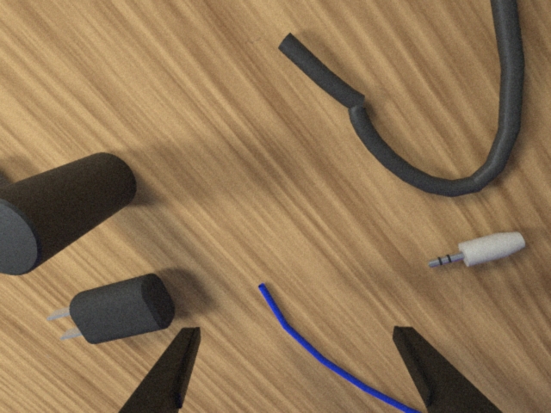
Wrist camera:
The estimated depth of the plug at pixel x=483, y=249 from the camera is 13.2 centimetres.
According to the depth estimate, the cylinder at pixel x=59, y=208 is 10.6 centimetres from the camera.
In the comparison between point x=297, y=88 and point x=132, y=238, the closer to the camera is point x=297, y=88.
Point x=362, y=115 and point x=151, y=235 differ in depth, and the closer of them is point x=362, y=115.
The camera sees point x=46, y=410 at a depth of 21.6 centimetres.
